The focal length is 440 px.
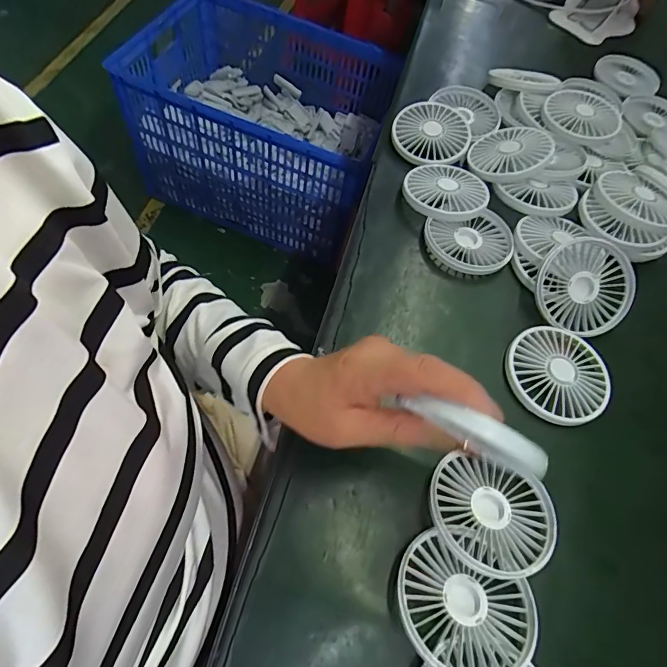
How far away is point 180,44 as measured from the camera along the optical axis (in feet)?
3.857

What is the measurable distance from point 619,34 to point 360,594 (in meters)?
0.948

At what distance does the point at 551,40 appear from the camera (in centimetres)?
72.9

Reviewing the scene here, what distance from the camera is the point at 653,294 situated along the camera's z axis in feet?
1.436

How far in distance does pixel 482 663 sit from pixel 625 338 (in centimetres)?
31.0

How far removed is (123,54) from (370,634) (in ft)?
3.881

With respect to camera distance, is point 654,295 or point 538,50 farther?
point 538,50

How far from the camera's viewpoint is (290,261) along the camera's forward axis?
1.294 metres

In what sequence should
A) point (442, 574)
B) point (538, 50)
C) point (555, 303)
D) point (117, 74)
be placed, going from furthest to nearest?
point (117, 74), point (538, 50), point (555, 303), point (442, 574)

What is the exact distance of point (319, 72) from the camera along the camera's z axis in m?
1.240

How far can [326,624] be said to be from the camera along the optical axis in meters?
0.281

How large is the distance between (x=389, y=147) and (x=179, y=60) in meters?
1.000

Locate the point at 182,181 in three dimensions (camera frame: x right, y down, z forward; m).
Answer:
(-0.417, -0.420, 1.203)

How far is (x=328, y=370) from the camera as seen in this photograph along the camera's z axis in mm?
254

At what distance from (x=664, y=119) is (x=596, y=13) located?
26.2 cm

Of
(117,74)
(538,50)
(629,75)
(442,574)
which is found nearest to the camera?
(442,574)

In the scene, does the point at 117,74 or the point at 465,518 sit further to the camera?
the point at 117,74

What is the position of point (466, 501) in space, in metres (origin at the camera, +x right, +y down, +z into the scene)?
(0.096, 0.121, 0.313)

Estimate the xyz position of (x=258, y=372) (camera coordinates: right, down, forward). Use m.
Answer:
(-0.051, 0.026, 0.294)

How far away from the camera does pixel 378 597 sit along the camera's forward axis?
28.8 centimetres

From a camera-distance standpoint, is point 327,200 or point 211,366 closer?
point 211,366

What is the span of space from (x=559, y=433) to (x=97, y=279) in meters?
0.362

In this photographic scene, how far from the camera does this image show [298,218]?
3.821 ft
